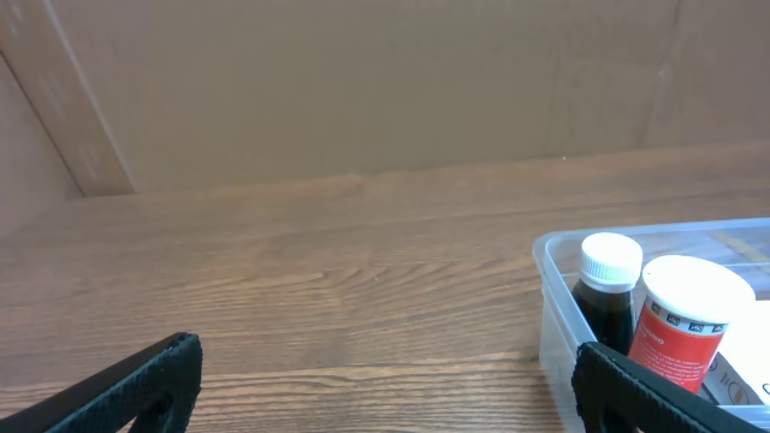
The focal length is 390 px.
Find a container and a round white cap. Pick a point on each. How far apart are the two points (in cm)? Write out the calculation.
Container: pixel (730, 242), depth ~ 25.1 cm
Round white cap: pixel (610, 266), depth ~ 20.1 cm
Offset across the image ~ 10.8 cm
Depth offset = 25.1 - 20.1 = 5.0 cm
Total distance = sqrt(offset across the image**2 + depth offset**2) = sqrt(10.8**2 + 5.0**2) = 11.9 cm
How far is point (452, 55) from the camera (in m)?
0.53
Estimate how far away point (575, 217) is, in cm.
45.4
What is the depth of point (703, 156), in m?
0.56
